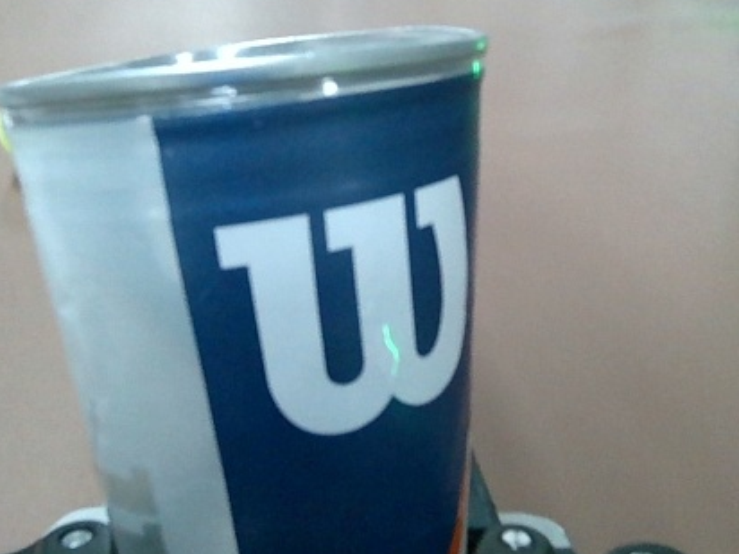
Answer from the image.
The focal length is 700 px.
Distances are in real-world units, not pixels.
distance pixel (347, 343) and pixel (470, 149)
approximately 27 millimeters
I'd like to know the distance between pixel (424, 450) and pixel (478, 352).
approximately 285 millimeters
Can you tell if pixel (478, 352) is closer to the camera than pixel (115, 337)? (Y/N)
N
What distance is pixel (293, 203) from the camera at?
approximately 70 millimeters
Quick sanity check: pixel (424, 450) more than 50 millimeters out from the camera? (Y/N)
Y
